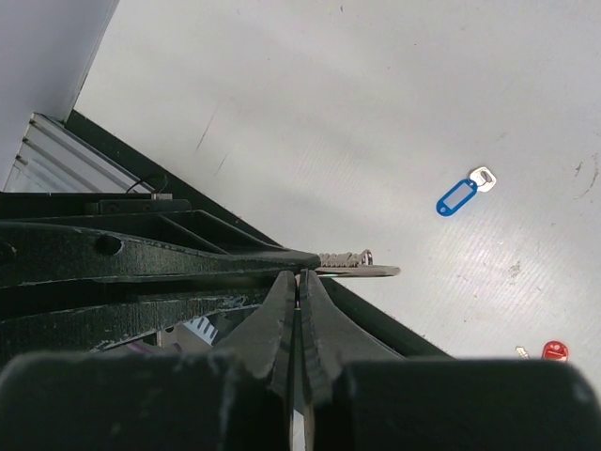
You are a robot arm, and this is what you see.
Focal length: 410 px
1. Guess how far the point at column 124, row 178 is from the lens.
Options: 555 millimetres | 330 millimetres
555 millimetres
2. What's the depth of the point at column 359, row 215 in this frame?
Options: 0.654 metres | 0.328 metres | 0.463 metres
0.463 metres
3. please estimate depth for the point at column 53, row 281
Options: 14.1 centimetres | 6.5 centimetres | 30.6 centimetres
14.1 centimetres
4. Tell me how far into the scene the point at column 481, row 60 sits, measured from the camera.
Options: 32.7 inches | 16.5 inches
16.5 inches
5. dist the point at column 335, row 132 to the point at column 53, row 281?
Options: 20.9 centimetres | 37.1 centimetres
37.1 centimetres
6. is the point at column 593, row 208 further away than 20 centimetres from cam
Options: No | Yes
Yes
